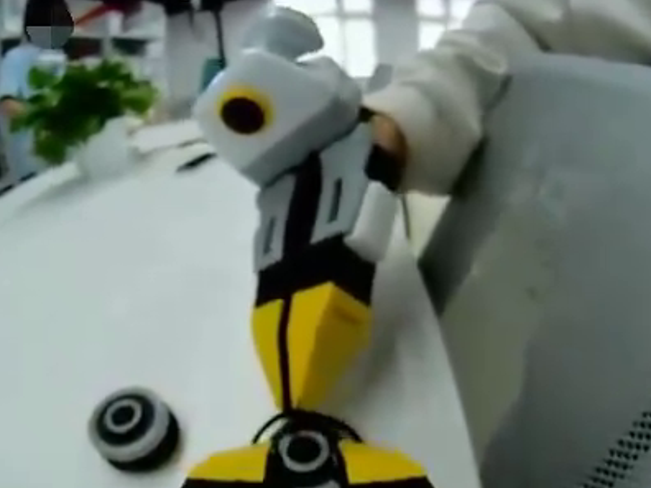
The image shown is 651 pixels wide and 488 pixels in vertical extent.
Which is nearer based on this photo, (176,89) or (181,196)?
(181,196)

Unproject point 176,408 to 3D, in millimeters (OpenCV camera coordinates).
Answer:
(-75, 83, 152)

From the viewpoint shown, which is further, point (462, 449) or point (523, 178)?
point (523, 178)

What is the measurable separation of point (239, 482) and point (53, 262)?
1.225 ft

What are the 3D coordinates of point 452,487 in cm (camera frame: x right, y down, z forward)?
(5.6, 9.9, 11.3)

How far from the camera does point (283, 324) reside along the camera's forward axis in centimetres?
14.0

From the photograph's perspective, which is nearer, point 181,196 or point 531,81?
point 531,81

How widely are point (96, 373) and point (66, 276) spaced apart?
16.5 cm

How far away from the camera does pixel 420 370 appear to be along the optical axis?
17.5 cm

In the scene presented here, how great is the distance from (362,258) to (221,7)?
2.271 meters

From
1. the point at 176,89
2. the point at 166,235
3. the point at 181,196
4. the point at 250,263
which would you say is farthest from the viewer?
the point at 176,89

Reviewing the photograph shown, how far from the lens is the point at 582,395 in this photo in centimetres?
11.0

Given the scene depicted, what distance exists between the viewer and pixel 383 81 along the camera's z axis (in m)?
0.993

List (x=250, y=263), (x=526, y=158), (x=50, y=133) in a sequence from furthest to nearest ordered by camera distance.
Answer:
1. (x=50, y=133)
2. (x=250, y=263)
3. (x=526, y=158)

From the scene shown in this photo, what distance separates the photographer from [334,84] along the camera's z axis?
0.514 feet

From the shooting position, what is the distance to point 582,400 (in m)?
0.109

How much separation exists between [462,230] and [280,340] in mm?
176

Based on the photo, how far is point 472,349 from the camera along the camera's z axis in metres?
0.199

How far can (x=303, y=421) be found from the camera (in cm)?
12.6

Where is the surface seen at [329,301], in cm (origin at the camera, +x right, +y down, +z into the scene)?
(0.2, 2.1, 12.7)

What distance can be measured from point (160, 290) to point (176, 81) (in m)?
4.809

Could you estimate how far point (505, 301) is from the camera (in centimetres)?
18.6

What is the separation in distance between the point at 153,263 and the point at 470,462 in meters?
0.287
